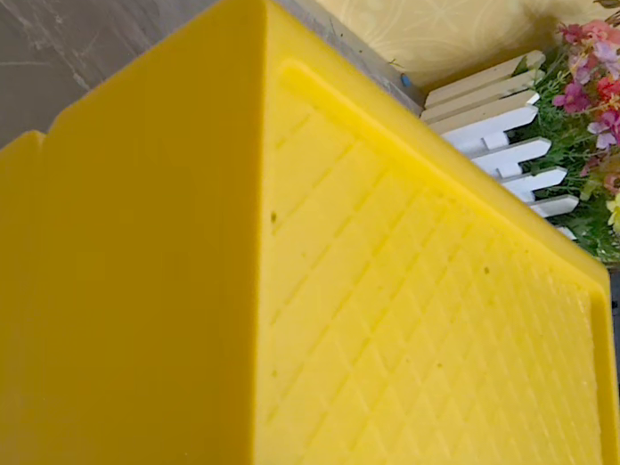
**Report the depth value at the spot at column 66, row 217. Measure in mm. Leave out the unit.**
125

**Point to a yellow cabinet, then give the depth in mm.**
column 58, row 369, 113 millimeters

